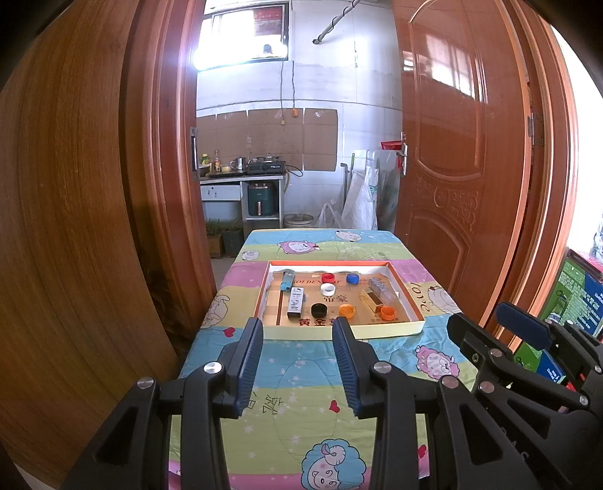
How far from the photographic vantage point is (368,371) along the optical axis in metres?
0.075

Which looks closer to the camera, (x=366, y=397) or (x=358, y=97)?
(x=366, y=397)

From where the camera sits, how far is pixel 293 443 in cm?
21.0

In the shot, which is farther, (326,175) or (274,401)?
(326,175)

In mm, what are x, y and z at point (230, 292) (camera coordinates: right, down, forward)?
(-148, 63, 481)

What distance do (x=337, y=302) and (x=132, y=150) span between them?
0.450 m

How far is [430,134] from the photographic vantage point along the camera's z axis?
79.7 centimetres

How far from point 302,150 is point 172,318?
7.090ft

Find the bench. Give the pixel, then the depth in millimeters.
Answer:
[301, 395], 274 millimeters

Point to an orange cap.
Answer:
(347, 310)

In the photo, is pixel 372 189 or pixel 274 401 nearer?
pixel 274 401

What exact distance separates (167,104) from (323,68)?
2290mm

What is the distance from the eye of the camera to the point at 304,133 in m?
2.025

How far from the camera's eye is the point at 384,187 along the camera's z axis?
5.885 feet

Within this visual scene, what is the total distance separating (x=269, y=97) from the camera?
72.70 inches

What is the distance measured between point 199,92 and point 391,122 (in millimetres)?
2048

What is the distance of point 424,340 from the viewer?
349mm

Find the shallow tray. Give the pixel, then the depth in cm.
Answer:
(410, 301), 41.5 cm

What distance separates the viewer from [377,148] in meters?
2.091

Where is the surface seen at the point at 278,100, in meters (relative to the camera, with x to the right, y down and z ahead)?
(-0.210, -1.602, 1.866)
